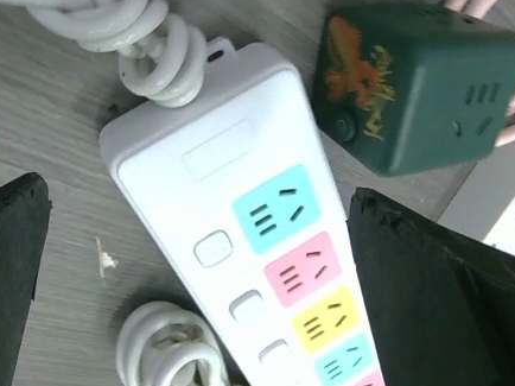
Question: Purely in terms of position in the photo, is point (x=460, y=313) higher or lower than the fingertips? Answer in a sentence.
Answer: In the photo, point (x=460, y=313) appears lower than the fingertips.

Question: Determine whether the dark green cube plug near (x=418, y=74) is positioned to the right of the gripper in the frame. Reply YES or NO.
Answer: YES

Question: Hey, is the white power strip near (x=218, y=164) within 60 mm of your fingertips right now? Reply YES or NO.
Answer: YES

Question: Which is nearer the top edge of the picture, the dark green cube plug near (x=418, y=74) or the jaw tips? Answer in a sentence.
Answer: The dark green cube plug near (x=418, y=74) is closer to the top edge than the jaw tips.

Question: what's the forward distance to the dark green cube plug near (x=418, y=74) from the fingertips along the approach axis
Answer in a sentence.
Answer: Projected onto the approach axis, the distance from the fingertips to the dark green cube plug near (x=418, y=74) comes to 47 mm.

